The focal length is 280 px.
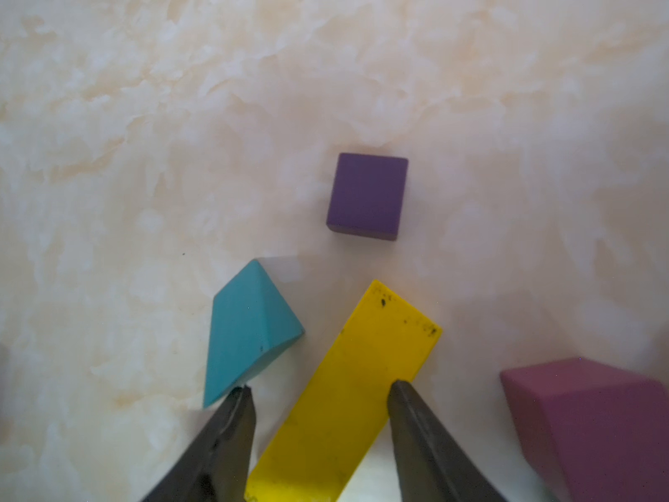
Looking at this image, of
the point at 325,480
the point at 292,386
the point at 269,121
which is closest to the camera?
the point at 325,480

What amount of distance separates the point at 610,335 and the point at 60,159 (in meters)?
0.29

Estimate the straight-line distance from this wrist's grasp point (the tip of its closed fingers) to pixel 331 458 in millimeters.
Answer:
22

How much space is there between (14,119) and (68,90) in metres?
0.05

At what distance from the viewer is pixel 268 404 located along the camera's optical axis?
0.407ft

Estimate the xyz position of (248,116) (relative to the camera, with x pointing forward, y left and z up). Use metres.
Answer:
(0.149, 0.048, 0.069)

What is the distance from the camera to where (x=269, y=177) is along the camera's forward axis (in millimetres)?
141

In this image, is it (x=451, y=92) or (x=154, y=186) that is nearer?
(x=451, y=92)

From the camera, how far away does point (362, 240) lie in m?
0.13

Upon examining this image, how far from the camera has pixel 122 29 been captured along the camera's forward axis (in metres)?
0.18

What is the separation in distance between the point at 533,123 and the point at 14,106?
32.6 centimetres

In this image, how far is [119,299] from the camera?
14.6cm

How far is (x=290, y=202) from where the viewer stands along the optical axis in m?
0.14

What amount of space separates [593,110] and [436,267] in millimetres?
88

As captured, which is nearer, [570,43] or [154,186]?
[570,43]

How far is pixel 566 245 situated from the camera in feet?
0.37

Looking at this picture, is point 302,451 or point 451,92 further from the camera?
point 451,92

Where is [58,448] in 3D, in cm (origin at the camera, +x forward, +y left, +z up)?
(14.0, 14.1, -9.4)

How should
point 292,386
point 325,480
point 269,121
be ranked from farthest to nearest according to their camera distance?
point 269,121
point 292,386
point 325,480

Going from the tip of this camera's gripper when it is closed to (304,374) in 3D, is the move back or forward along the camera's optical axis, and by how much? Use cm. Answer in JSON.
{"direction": "forward", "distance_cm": 2.6}

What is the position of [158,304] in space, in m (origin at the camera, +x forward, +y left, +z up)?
(0.142, 0.091, -0.026)

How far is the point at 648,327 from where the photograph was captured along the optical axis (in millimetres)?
105

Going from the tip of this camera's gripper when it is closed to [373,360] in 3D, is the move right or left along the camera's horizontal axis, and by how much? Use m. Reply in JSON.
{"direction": "right", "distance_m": 0.018}

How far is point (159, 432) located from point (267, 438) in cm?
5.5

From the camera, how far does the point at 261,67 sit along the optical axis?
0.15 meters

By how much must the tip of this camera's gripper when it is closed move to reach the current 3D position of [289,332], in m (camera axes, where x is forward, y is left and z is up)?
(0.014, 0.014, 0.018)

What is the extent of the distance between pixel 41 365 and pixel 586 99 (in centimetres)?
29.3
